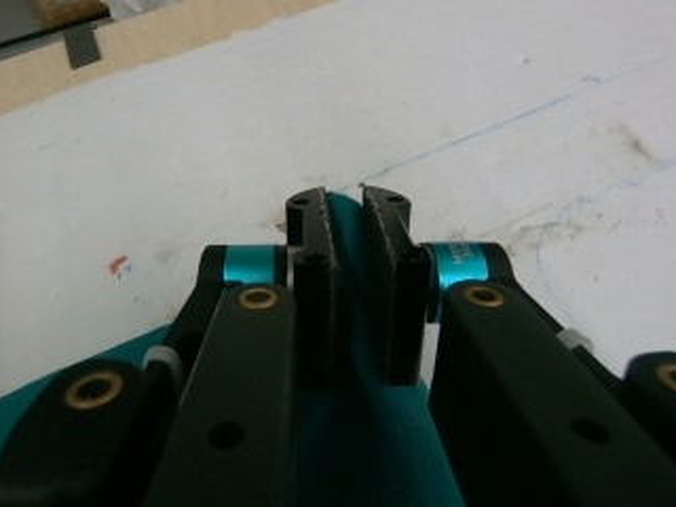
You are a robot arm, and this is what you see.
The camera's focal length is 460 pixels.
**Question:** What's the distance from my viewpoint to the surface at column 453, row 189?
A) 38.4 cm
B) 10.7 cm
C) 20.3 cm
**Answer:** C

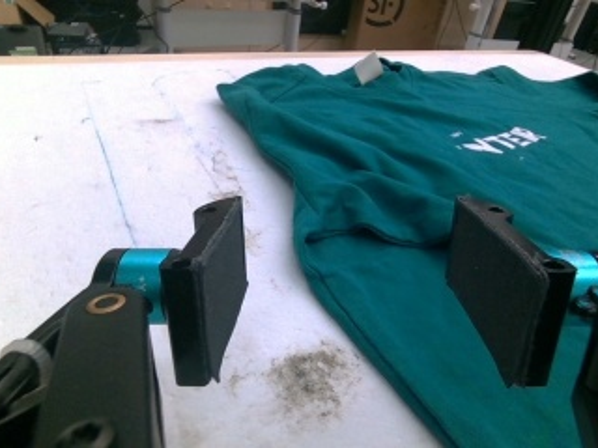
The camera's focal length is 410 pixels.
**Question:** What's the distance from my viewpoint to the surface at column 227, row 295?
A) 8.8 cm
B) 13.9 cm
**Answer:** A

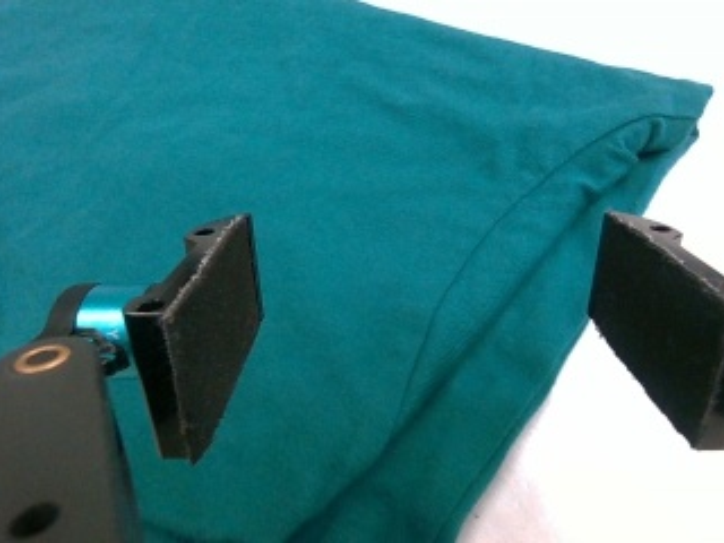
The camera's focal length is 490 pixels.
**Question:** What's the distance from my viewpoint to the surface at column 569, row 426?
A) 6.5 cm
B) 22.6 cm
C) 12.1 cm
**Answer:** C

